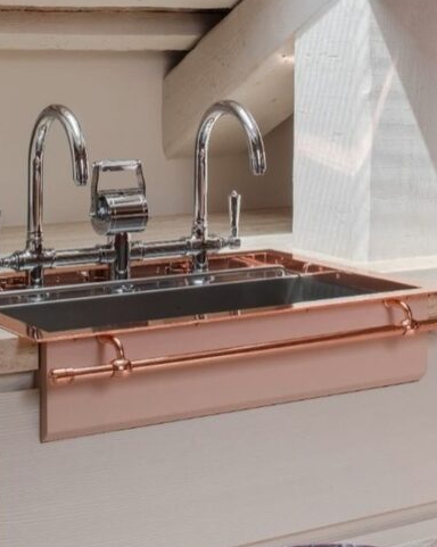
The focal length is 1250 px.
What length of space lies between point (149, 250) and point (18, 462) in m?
0.70

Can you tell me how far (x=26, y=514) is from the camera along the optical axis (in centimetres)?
200

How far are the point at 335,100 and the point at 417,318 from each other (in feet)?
1.92

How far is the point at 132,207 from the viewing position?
2464 mm

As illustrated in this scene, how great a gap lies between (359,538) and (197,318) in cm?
56

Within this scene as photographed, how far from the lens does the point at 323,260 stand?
269 centimetres

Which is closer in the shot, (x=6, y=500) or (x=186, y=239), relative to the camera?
(x=6, y=500)

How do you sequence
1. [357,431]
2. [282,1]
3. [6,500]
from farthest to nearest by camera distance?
[282,1]
[357,431]
[6,500]

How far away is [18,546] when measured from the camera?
2004 mm

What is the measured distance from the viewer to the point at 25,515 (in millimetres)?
2004

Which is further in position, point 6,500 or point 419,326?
point 419,326

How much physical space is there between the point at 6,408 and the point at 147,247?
2.25 feet

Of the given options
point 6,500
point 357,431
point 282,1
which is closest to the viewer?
point 6,500

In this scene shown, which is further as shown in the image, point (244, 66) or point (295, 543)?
point (244, 66)

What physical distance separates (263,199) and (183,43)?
625mm

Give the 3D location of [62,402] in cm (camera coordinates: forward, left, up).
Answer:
(199, 25, -20)

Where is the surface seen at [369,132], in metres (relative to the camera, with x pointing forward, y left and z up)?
(2.63, -0.32, 0.30)

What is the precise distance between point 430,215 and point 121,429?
3.30ft

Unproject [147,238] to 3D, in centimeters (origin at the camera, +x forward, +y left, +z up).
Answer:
(300, 17, 9)

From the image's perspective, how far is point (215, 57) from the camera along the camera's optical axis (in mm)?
3134

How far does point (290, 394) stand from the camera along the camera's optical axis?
224cm

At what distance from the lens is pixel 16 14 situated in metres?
3.00

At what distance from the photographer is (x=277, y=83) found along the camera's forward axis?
3110 millimetres
